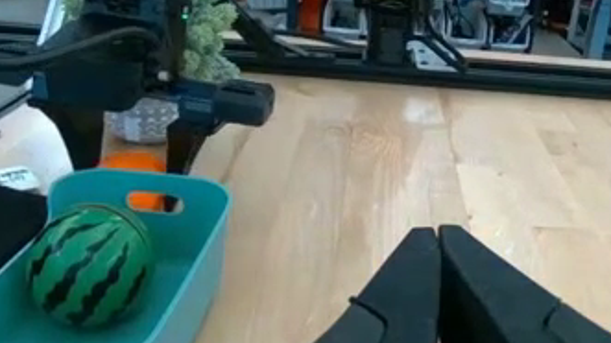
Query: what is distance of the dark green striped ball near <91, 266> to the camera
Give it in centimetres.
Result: 28.1 centimetres.
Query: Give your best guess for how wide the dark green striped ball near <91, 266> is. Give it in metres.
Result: 0.053 metres.
